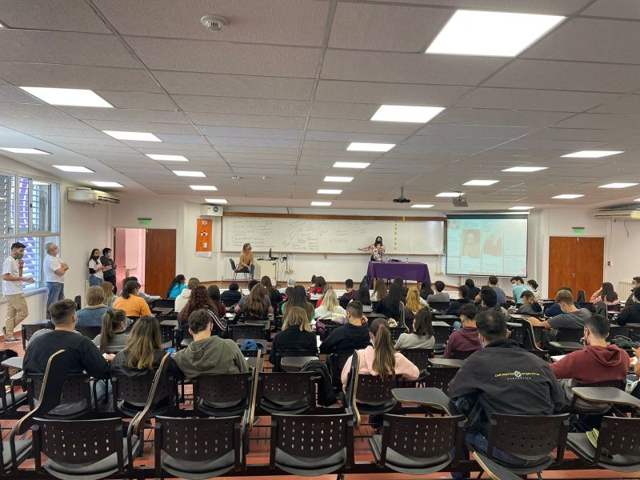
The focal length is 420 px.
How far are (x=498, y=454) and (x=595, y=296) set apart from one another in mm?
8021

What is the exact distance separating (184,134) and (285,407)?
10.1 ft

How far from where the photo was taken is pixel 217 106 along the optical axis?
12.0 ft

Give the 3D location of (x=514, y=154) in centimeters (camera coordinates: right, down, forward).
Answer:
(252, -111, 548)

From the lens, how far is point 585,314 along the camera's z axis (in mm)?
5340

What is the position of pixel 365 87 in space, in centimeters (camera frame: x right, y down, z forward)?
(33, -113, 313)

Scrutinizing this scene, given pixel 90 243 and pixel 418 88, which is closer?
pixel 418 88

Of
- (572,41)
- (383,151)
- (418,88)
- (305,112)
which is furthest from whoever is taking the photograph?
(383,151)

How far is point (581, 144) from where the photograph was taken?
4.86 meters

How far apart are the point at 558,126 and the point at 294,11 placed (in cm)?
318

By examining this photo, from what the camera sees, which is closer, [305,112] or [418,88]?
[418,88]

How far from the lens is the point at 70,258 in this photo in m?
9.46

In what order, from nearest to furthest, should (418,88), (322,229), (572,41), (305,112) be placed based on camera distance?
(572,41) < (418,88) < (305,112) < (322,229)

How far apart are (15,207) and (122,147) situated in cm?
335

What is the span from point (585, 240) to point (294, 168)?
10.8m

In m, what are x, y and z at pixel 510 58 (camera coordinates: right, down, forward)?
(1.16, -1.11, 2.59)

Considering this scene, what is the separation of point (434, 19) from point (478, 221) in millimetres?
12827

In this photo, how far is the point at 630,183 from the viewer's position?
809 centimetres

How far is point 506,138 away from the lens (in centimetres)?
464

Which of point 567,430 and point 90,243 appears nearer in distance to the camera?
point 567,430

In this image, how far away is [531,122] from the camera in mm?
4016

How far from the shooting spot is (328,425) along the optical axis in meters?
2.37

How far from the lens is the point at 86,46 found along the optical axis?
255 centimetres
